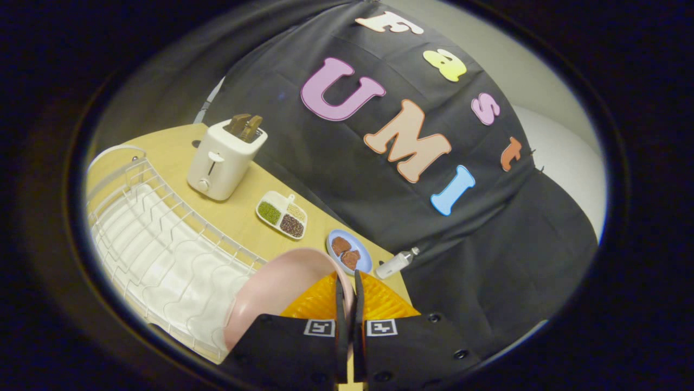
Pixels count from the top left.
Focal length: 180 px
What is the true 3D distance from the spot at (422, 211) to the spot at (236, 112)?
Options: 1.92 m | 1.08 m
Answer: 1.08 m
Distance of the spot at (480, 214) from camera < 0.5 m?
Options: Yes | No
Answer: No
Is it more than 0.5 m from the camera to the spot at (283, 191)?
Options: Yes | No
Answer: Yes
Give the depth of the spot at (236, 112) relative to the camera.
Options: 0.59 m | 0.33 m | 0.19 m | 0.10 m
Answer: 0.59 m
